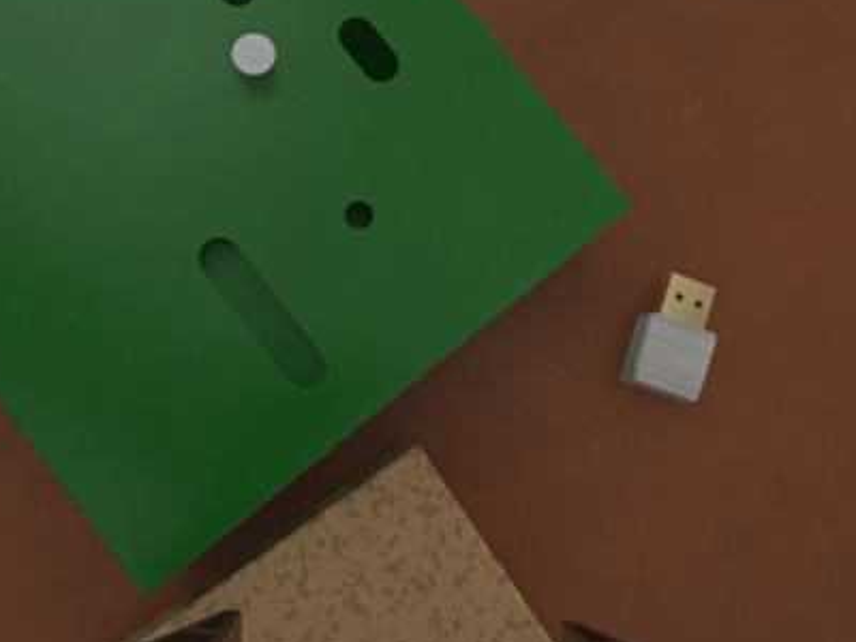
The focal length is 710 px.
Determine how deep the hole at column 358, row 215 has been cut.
8 mm
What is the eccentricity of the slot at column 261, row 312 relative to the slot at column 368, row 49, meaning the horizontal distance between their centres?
65 mm
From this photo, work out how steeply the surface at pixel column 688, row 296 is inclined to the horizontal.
0 deg
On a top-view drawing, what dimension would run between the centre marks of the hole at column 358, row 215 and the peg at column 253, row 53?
41 mm
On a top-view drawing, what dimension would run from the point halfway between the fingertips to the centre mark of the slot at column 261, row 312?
70 mm
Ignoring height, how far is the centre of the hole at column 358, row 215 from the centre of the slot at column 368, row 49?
39 mm
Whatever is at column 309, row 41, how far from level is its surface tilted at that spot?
0 deg
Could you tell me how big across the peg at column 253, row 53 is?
9 mm
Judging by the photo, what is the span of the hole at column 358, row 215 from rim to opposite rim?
7 mm
